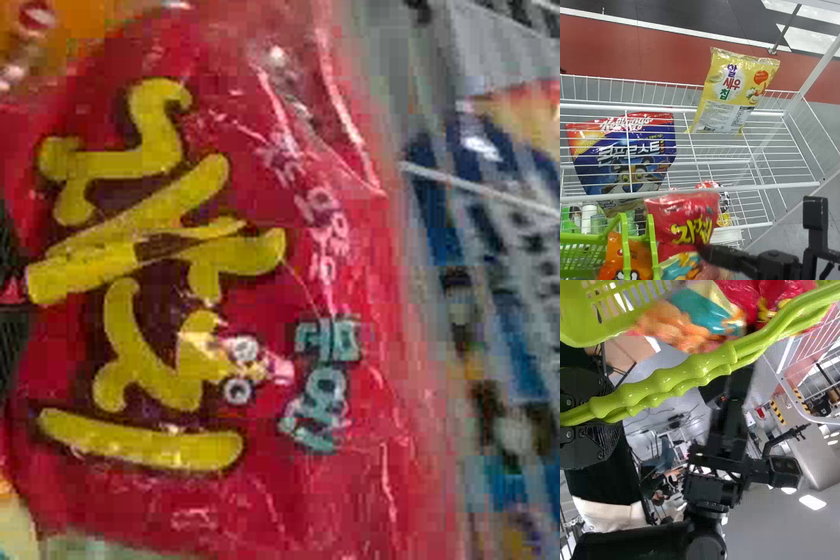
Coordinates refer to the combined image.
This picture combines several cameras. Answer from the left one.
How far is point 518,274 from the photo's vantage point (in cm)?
44.8

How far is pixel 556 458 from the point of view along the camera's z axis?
40.4 centimetres

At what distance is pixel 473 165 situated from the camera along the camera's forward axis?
0.474 meters

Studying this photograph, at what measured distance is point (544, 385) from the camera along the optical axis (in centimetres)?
41.9

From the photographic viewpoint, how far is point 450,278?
18.58 inches

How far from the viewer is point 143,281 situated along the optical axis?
17.7 centimetres
